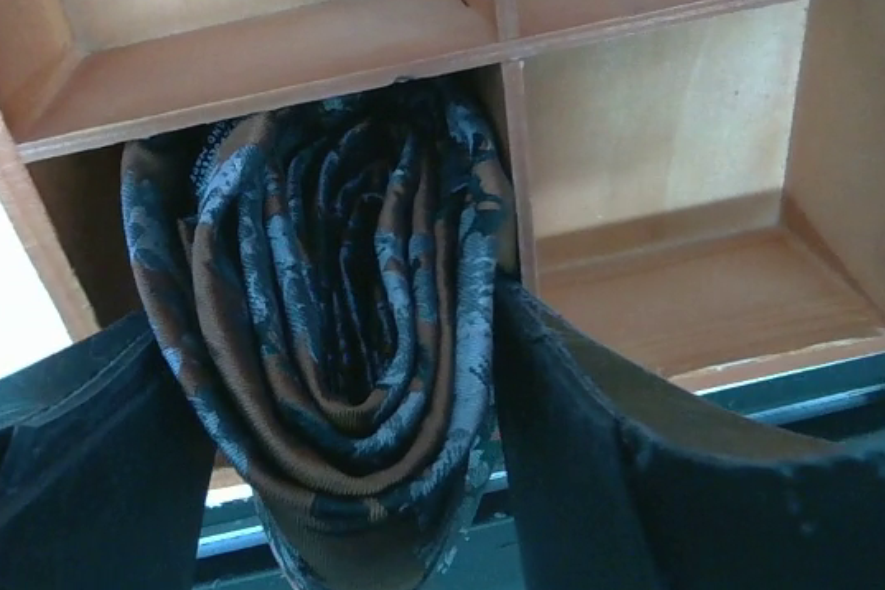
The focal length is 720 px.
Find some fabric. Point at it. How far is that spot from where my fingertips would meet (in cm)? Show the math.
Where the fingertips would meet: pixel (355, 289), depth ≈ 14.9 cm
Fabric: pixel (318, 216), depth ≈ 12.3 cm
Ahead = object depth − fingertip depth = 12.3 − 14.9 = -2.6 cm
Right of the fingertips ≈ -0.5 cm
Down from the fingertips ≈ -1.5 cm
Total distance = √(ahead² + right² + down²) = √((-2.6)² + (-0.5)² + (-1.5)²) = 3.0 cm
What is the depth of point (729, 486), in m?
0.047
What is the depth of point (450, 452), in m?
0.108
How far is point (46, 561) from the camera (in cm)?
7.2
